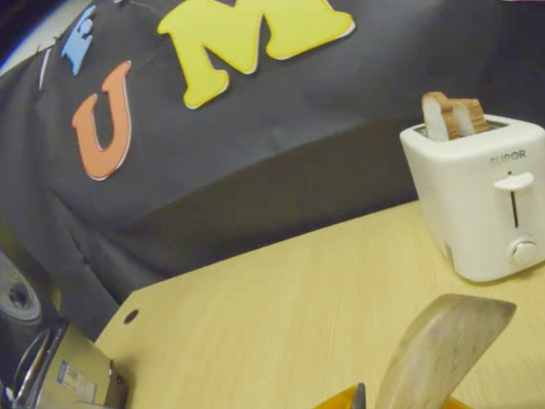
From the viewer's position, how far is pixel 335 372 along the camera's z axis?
0.239m

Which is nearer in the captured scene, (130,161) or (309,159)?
(309,159)

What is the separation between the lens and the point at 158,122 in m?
0.643

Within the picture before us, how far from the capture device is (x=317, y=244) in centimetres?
51.5

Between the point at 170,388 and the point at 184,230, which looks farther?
the point at 184,230

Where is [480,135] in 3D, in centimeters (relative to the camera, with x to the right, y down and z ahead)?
(18.1, -8.4, 23.9)

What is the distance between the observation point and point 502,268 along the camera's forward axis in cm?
23.1

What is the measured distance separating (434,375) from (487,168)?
8.52 inches

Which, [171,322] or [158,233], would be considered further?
[158,233]

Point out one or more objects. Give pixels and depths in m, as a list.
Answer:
- wooden spoon (426, 379): 0.065 m

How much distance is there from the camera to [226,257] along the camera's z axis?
0.715 metres

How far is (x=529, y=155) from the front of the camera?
0.196m

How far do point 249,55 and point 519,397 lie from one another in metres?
0.624

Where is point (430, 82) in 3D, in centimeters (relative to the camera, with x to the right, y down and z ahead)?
(20.9, -22.0, 39.5)

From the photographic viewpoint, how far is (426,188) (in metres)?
0.316

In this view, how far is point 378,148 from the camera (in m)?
0.477

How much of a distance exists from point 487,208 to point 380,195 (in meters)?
0.295

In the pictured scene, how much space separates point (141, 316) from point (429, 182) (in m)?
0.656
